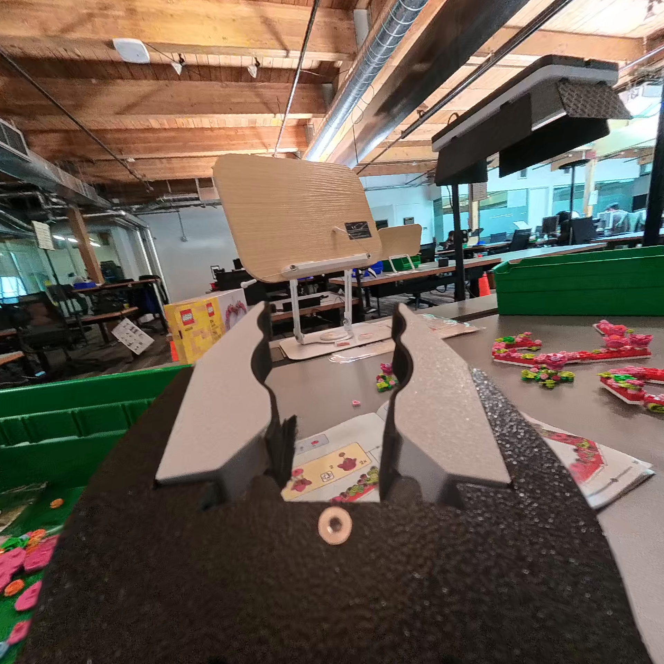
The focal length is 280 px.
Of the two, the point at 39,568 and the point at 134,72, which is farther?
the point at 134,72

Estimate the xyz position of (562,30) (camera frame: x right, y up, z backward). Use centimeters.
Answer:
(306.6, 401.6, -371.2)

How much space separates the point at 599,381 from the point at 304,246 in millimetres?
472

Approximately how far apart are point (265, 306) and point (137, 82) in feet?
16.92

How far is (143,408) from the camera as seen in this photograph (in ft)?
0.80

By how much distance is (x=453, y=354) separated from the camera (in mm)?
97

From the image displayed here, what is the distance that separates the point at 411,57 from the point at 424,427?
4.02 meters

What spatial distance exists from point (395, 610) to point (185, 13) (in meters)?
4.11

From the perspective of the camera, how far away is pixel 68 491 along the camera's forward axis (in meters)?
0.25

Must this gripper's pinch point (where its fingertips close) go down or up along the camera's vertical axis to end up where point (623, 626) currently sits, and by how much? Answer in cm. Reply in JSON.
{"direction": "down", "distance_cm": 6.0}

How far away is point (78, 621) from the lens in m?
0.04

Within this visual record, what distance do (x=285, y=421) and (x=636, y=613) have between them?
0.27 meters

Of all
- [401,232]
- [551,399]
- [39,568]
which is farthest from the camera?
[401,232]

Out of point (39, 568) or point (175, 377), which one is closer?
point (175, 377)

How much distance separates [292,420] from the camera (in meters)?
0.32

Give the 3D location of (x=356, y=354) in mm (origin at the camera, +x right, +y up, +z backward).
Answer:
(43, -41, -501)

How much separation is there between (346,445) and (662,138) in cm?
176.9

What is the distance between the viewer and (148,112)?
357.8cm

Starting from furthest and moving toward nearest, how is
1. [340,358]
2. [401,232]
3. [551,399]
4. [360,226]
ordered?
[401,232], [360,226], [340,358], [551,399]

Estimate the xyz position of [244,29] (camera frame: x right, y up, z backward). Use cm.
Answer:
(-85.4, 294.2, -271.3)

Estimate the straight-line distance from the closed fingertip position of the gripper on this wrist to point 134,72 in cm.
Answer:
504.7

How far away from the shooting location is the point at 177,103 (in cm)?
364.3

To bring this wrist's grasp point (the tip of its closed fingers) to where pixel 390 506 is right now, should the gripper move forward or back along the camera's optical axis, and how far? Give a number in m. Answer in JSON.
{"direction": "back", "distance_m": 0.100}

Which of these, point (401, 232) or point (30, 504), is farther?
point (401, 232)

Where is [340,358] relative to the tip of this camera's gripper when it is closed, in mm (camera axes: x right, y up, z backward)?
(15, -63, -342)

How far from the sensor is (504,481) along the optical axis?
0.198 ft

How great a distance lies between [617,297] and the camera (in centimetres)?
49.1
